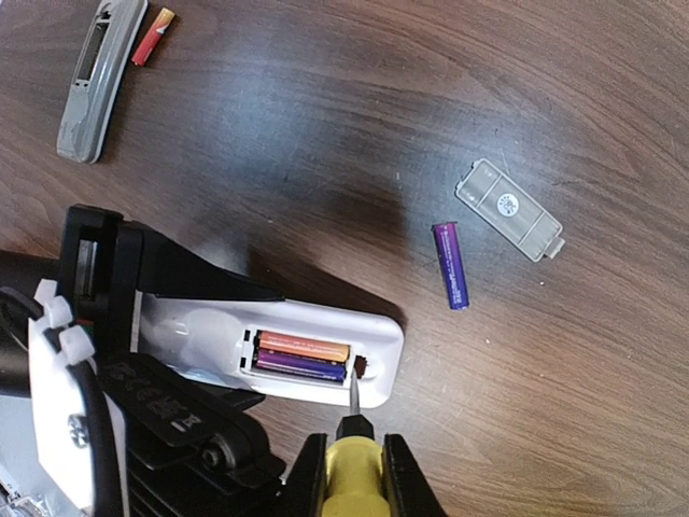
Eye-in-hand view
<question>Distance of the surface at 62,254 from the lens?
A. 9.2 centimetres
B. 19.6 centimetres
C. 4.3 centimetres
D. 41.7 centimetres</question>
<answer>A. 9.2 centimetres</answer>
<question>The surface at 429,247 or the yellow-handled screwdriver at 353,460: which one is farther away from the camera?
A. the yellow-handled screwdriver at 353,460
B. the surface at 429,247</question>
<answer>B. the surface at 429,247</answer>
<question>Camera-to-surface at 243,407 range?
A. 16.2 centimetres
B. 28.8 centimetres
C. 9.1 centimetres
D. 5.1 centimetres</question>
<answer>A. 16.2 centimetres</answer>
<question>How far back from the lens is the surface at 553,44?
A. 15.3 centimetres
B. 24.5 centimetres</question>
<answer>A. 15.3 centimetres</answer>
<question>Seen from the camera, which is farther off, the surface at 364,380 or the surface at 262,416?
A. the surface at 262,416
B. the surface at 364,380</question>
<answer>A. the surface at 262,416</answer>
